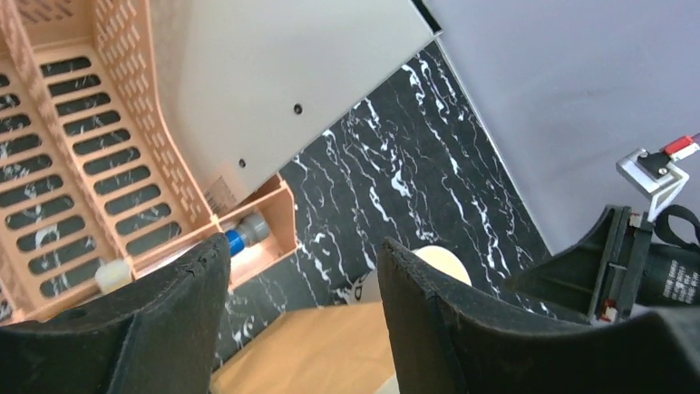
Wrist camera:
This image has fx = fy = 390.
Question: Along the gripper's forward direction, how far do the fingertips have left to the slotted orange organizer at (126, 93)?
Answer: 10.4 inches

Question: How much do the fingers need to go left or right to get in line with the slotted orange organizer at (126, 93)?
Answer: 7.5 inches left

